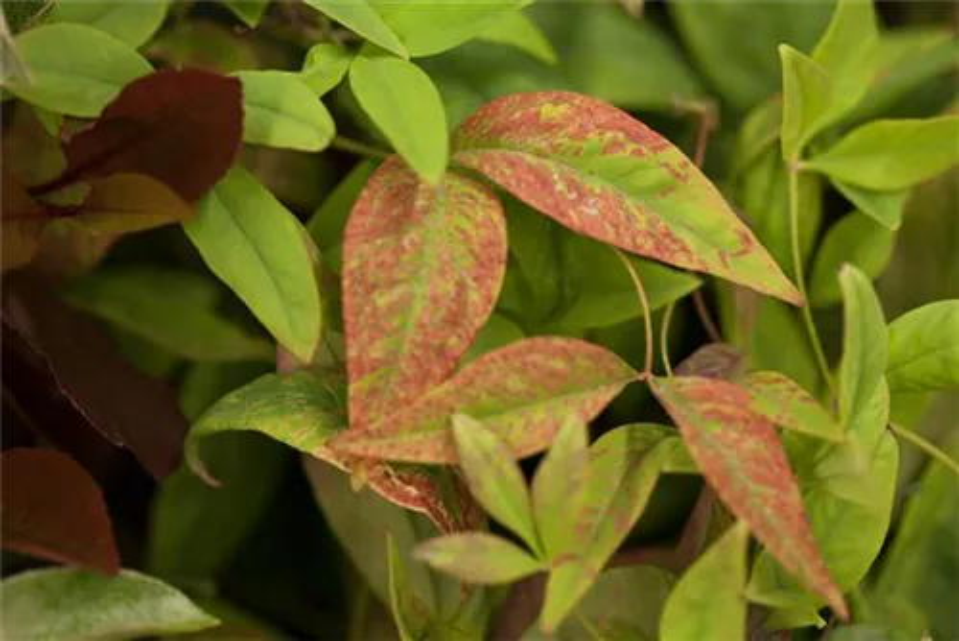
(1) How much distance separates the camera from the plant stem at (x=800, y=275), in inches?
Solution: Roughly 13.3 inches.
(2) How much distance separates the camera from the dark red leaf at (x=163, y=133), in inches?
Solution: Roughly 11.8 inches.
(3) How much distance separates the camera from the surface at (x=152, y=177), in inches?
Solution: Roughly 11.8 inches.
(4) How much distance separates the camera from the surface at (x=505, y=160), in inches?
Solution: Roughly 12.0 inches.
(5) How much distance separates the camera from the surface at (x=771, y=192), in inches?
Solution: Roughly 13.9 inches.
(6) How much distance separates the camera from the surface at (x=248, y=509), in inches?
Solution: Roughly 15.4 inches.
